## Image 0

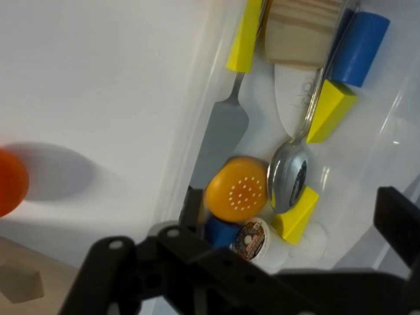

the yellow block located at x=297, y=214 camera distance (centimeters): 36
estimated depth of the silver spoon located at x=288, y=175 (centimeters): 34
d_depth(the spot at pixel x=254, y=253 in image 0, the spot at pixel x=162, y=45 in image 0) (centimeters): 8
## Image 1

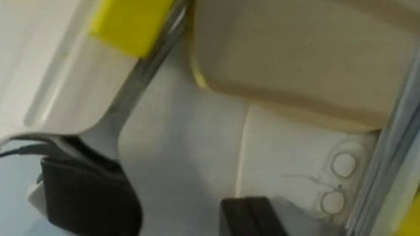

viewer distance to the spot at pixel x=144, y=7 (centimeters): 14
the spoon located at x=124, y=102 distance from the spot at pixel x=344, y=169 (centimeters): 7
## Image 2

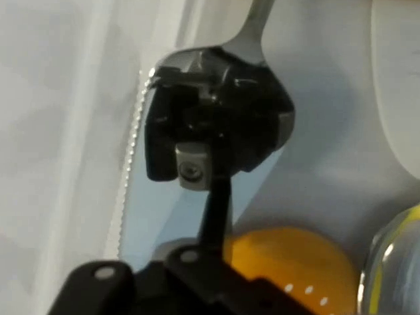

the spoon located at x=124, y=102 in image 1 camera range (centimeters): 17
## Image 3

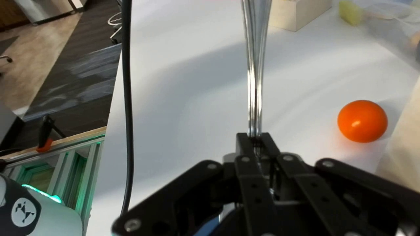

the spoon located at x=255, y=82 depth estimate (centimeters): 15
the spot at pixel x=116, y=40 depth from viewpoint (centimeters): 326
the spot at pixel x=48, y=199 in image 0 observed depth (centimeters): 29
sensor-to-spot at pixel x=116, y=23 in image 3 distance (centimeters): 376
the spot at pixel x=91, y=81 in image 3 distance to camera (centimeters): 268
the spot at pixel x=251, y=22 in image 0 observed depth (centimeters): 24
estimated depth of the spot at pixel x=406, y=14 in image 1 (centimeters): 17
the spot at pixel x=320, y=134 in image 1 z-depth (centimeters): 18
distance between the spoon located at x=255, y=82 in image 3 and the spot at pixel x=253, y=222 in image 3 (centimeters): 10
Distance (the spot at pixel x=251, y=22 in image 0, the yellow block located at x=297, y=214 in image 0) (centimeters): 22
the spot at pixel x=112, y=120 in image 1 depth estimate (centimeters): 17
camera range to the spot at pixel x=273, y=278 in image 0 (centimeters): 9
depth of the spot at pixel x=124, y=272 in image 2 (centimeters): 11
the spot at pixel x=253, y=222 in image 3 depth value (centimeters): 8
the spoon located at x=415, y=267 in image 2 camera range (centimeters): 19
